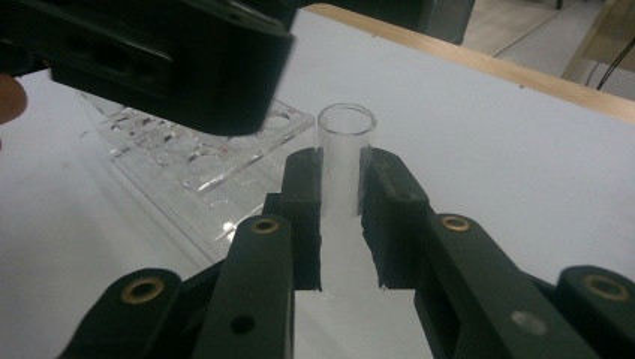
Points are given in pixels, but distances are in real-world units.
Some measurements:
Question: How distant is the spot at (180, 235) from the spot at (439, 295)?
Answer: 18cm

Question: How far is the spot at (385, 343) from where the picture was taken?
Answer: 17cm

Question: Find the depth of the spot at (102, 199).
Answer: 23cm

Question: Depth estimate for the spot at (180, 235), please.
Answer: 21cm

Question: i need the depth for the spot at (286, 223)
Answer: 7cm

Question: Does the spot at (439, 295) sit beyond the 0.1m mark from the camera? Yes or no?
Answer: no

